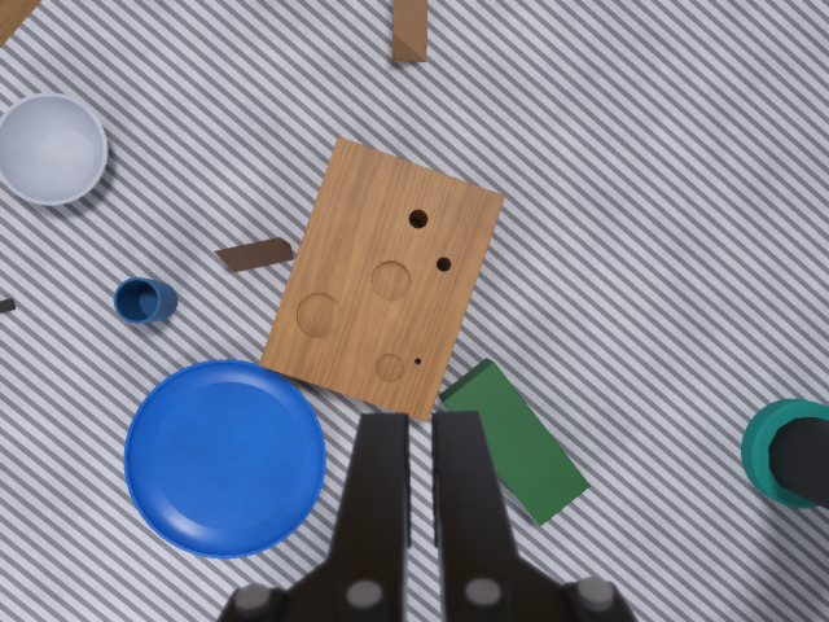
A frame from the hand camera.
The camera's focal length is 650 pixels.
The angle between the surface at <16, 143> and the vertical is 33 deg.
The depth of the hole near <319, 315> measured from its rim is 5 mm.
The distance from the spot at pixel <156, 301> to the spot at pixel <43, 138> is 158 mm.
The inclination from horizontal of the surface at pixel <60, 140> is 0 deg.
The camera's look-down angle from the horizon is 87 deg.
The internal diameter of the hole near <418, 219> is 15 mm.
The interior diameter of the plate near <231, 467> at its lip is 156 mm.
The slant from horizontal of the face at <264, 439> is 0 deg.
